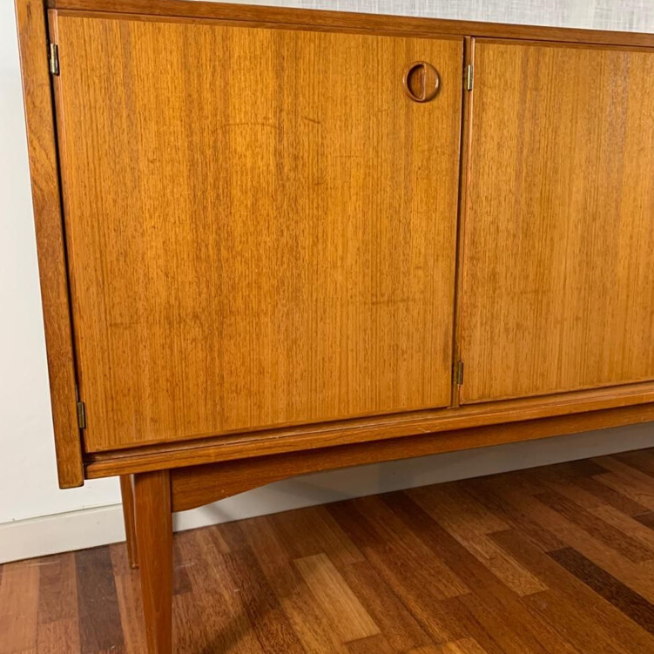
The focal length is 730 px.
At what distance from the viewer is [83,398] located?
3.06 ft

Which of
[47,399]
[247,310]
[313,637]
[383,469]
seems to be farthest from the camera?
[383,469]

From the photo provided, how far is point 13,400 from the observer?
1420mm

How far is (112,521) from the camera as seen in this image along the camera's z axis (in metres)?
1.53

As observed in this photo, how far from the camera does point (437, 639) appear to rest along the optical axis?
3.93 feet

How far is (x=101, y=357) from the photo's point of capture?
36.4 inches

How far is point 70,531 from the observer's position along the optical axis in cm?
151

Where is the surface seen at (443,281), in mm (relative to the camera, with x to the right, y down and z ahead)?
(171, -66, 1070)

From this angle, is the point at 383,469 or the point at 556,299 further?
the point at 383,469

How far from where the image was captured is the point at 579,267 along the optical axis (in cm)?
115

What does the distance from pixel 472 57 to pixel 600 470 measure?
128 cm

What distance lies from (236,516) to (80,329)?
848mm

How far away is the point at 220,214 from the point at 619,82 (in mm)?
644

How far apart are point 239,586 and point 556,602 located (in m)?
0.58

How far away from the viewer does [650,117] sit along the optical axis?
114cm

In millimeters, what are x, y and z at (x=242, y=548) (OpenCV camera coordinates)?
(-176, 460, 1517)

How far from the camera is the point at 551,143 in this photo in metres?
1.09

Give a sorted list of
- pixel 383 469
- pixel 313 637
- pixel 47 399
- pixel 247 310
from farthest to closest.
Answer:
pixel 383 469 > pixel 47 399 > pixel 313 637 > pixel 247 310

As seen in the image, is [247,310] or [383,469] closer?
[247,310]

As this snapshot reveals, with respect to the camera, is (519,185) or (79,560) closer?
(519,185)

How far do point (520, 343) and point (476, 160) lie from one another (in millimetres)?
291

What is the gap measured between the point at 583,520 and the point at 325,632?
0.70m

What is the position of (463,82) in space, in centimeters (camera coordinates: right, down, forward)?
(19, -34, 102)
